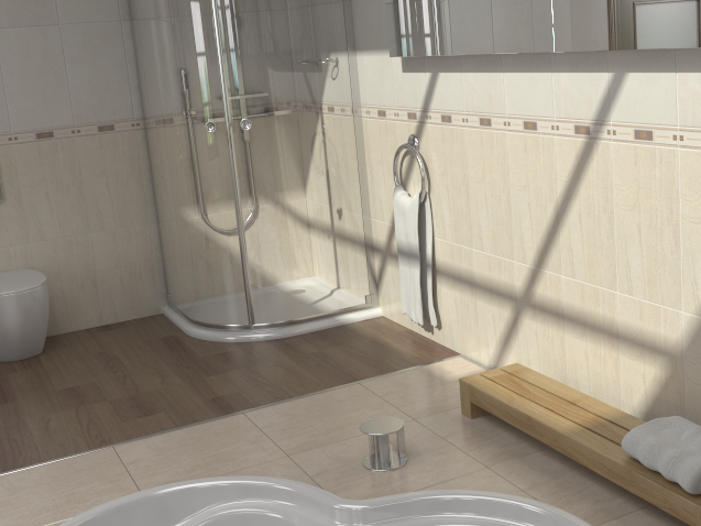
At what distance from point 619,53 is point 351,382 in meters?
1.79

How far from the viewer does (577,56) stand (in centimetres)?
316

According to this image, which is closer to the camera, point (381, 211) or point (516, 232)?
point (516, 232)

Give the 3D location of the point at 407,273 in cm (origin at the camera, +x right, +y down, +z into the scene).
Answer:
(26, 5, 447)

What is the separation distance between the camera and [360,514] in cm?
297

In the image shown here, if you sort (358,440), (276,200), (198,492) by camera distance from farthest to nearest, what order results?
(276,200) > (358,440) > (198,492)

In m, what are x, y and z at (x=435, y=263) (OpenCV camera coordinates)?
(0.38, 0.00, 4.35)

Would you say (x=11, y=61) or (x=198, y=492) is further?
(x=11, y=61)

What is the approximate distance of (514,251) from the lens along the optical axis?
3732 millimetres

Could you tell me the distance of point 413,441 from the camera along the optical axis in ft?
11.3

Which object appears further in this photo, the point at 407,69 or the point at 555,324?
the point at 407,69

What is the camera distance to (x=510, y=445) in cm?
332

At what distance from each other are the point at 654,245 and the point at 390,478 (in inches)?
44.2

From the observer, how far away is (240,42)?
177 inches

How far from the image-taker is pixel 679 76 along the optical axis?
2.75m

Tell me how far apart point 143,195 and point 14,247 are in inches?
27.2

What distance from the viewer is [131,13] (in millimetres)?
5020

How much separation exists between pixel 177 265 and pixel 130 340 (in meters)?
0.44

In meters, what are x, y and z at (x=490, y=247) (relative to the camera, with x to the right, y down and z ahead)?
(0.56, -0.06, 3.89)

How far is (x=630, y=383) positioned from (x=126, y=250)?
3.00 metres

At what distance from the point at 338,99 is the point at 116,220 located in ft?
4.63

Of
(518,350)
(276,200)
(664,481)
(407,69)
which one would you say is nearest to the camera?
(664,481)

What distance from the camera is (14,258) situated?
16.6ft
